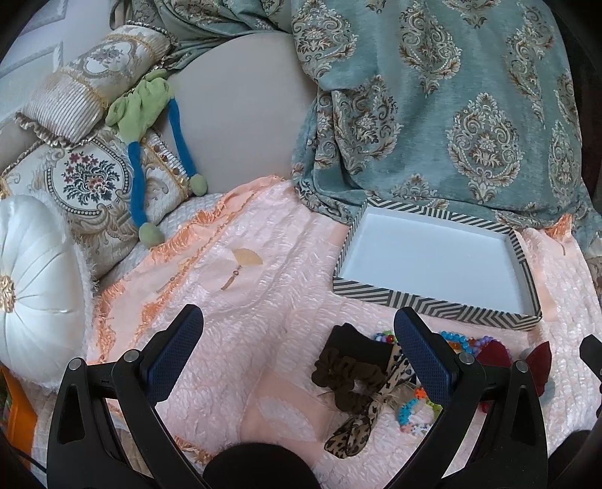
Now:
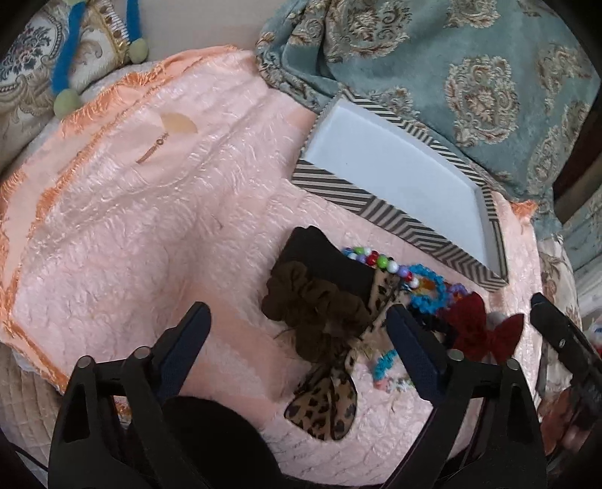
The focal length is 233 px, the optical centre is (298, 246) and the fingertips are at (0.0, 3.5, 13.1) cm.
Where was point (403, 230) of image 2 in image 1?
[424, 308]
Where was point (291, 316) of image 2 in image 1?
[332, 383]
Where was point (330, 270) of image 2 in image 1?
[358, 350]
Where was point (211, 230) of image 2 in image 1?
[279, 334]
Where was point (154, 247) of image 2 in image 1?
[241, 346]
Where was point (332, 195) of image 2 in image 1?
[363, 296]
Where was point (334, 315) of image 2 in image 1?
[362, 381]
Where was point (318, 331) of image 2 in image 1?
[348, 391]
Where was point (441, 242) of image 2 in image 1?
[457, 308]
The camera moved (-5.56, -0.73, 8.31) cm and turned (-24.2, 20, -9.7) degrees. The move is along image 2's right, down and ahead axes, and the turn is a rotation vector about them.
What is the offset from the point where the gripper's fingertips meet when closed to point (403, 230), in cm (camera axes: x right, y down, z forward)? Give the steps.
Match in image 1: (424, 308)
Lens distortion: too large to triangulate
Depth by eye ≈ 22.5 cm
Right of the camera ≈ 11.0 cm
Down from the camera ≈ -1.7 cm
From the fingertips = (right, down, depth) - fingertips = (11.0, -1.7, 22.5) - (0.0, 3.5, 13.1) = (11.0, -5.2, 9.4) cm
If I closed now, would that point be between the fingertips? no
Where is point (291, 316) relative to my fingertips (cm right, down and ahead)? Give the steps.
Match in image 1: (332, 383)
Lens distortion: significant, but it mostly cancels in the depth
Corrected for the turn = (332, 383) rotated by (24.2, -20, 9.7) degrees = (237, 269)
Disparity in x = 237 - 291 = -54 px
Pixels from centre = 237 - 298 = -61 px
Depth = (focal length × move right - pixels from centre × move ahead) / disparity = (233 × (-5.56) - (-61) × 8.31) / (-54) = (-1295.48 - (-506.91)) / (-54) = -788.57 / (-54) = 14.6 cm
Right of the camera ≈ -0.4 cm
Down from the camera ≈ 4.6 cm
From the fingertips = (right, down, depth) - fingertips = (-0.4, 4.6, 14.6) - (0.0, 3.5, 13.1) = (-0.4, 1.1, 1.5) cm
If I closed now, would that point be between the fingertips? maybe
